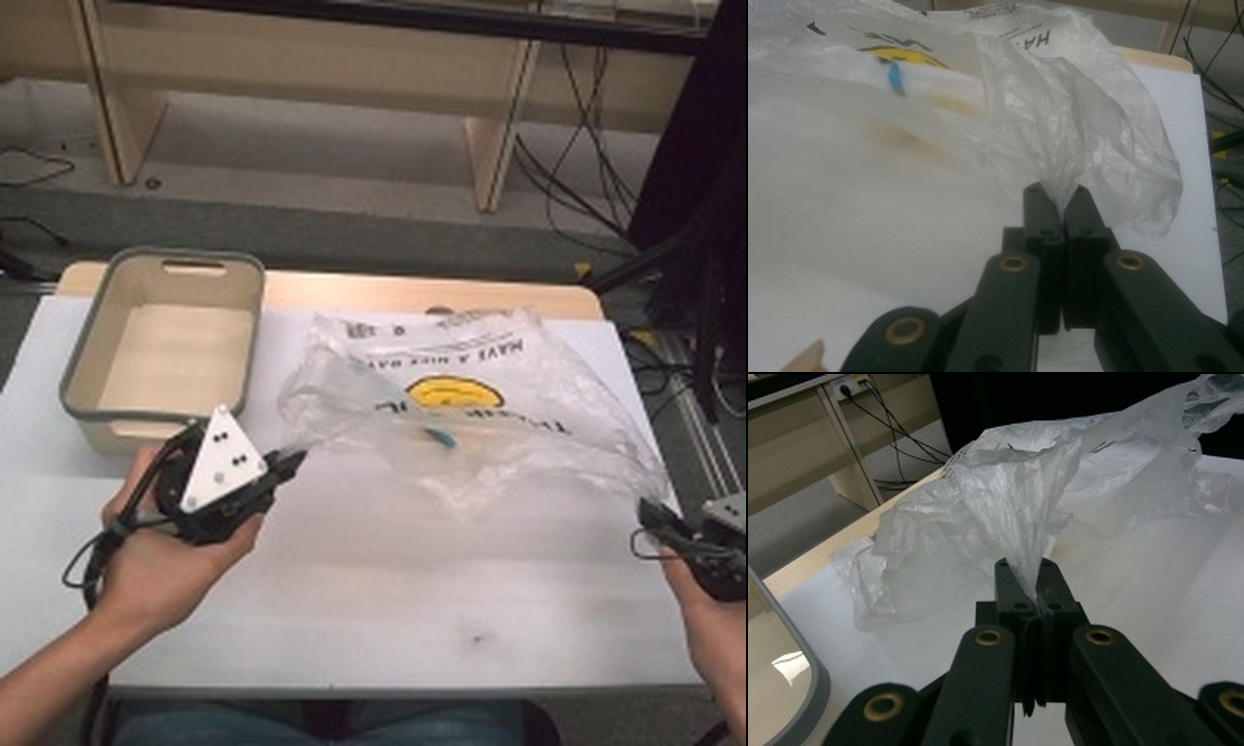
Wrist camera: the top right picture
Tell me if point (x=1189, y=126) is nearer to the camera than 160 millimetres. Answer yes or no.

no

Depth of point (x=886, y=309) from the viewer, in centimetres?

20.8 centimetres

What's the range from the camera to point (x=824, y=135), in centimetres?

32.3 centimetres

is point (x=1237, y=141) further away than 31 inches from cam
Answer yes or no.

yes

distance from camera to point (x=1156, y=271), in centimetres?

6.5 centimetres

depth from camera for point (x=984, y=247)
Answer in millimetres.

236 millimetres

